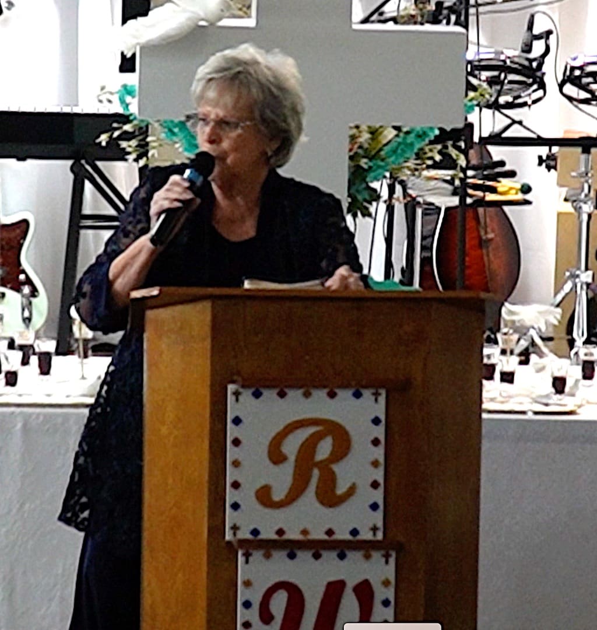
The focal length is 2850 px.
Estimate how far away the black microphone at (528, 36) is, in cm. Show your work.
Edges: (531, 13), (526, 54)
True size parallel to the image plane ≈ 15.8 cm
Apparent size = √((531 - 526)² + (54 - 13)²) = 41 px
Distance = focal length · true size / apparent size = 2850 · 15.8 / 41 = 1098.3 cm
